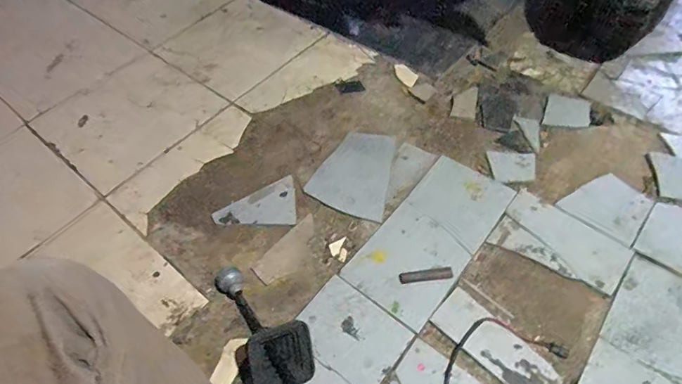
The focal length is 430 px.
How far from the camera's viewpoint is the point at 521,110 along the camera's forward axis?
3.405ft

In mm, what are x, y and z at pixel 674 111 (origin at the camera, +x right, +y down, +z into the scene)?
(783, -189, 1003)

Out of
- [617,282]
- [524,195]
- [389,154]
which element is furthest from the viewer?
[389,154]

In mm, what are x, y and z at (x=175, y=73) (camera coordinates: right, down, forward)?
(-473, -339, 1223)

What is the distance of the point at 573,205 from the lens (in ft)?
2.92

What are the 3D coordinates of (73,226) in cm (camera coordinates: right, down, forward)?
(-58.3, 7.4, 93.2)

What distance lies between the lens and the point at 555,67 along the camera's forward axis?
1.12m

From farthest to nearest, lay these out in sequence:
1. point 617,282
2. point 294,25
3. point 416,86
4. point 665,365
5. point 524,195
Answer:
point 294,25
point 416,86
point 524,195
point 617,282
point 665,365

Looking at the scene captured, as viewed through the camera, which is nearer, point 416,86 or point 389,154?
point 389,154

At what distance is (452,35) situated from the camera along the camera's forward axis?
1194mm

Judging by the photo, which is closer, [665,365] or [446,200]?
[665,365]

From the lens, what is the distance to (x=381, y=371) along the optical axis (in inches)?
28.67

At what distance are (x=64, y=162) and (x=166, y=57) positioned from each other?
1.377 ft

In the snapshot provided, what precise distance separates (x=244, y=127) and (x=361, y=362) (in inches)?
24.77

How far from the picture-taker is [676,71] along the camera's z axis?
3.526 feet

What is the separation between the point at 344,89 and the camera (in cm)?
111.6

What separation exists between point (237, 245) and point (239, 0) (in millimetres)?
857

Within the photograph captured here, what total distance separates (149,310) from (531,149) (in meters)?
0.88

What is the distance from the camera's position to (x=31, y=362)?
340 mm

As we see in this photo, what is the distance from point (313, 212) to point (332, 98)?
344 millimetres

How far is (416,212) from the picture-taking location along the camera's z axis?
0.90 meters

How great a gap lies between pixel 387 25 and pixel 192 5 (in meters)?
0.61

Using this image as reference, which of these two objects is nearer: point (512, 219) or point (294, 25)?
point (512, 219)
